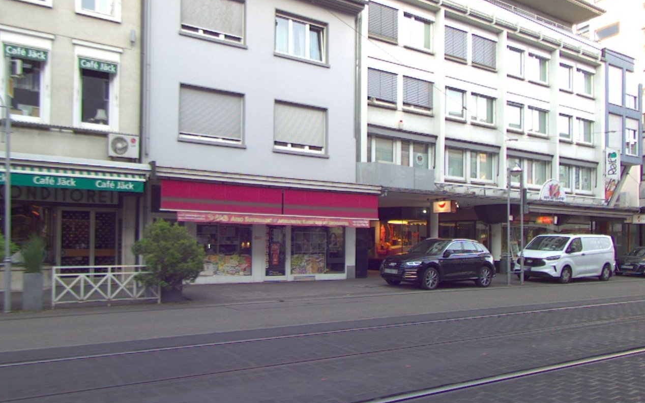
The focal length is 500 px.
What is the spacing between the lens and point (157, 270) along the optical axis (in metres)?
11.8

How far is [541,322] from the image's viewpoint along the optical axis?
350 inches

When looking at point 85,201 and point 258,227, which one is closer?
point 85,201

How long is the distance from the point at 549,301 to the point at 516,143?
16931 millimetres

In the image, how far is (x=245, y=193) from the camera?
1593 cm

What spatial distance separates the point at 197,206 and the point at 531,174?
20.1 metres

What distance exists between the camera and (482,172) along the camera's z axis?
26.5 meters

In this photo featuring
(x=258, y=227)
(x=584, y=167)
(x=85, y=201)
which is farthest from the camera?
(x=584, y=167)

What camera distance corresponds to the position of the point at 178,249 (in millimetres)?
12038

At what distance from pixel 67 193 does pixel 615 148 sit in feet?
97.0

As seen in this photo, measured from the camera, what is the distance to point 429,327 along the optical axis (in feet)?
26.5

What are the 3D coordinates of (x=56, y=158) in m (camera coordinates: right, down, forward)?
(-6.93, -1.09, 12.54)

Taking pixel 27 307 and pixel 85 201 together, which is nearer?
pixel 27 307

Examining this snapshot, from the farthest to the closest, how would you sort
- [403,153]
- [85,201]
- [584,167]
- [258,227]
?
[584,167], [403,153], [258,227], [85,201]

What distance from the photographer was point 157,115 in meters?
15.8

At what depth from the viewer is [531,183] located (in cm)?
2824

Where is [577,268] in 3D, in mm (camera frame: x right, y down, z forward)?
(10525, 2726, 21802)

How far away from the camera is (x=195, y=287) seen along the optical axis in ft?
47.6

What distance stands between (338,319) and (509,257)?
605 inches

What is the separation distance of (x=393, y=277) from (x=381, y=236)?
10.5 metres

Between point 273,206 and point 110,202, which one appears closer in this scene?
point 110,202

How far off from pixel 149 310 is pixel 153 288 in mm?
1825

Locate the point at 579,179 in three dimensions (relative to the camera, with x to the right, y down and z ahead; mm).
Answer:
(15347, -1232, 31886)
